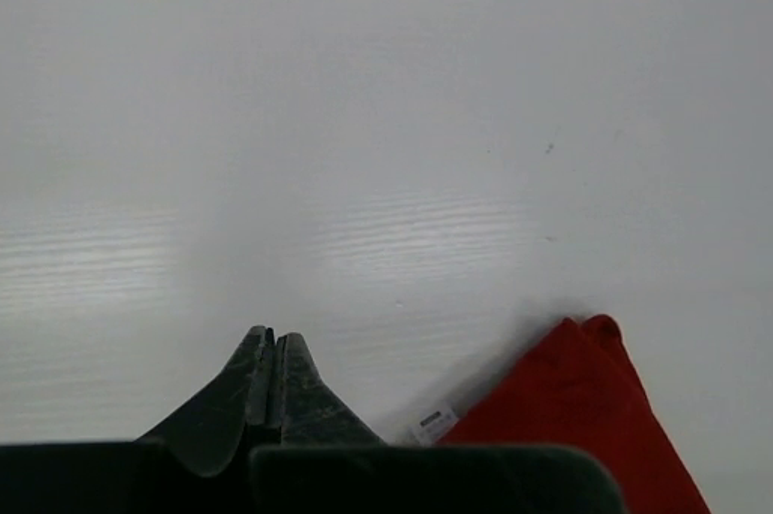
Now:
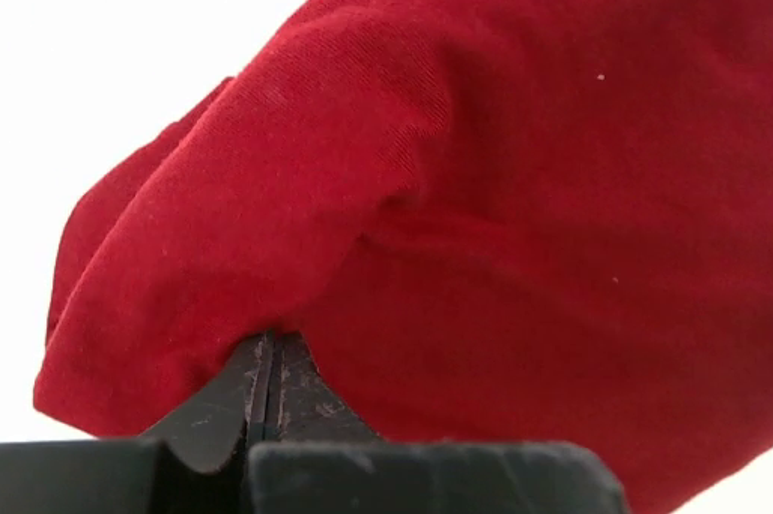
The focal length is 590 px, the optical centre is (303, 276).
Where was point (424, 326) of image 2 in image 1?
out of view
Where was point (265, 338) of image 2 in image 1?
on the gripper
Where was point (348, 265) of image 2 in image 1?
out of view
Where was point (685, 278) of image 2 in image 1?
out of view
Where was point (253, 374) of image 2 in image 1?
on the gripper
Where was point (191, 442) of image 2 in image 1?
on the gripper
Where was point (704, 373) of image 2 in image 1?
out of view
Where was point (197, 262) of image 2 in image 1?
out of view
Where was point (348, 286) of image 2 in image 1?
out of view
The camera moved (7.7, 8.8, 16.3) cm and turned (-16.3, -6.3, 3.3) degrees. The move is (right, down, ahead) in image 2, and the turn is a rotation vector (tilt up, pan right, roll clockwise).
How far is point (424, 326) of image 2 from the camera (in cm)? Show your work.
Same point in image 1: out of view, so can't triangulate
Estimated depth ≈ 15.6 cm
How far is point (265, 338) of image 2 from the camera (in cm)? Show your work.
Same point in image 1: it moves with the camera, so can't triangulate
Estimated depth ≈ 13.2 cm
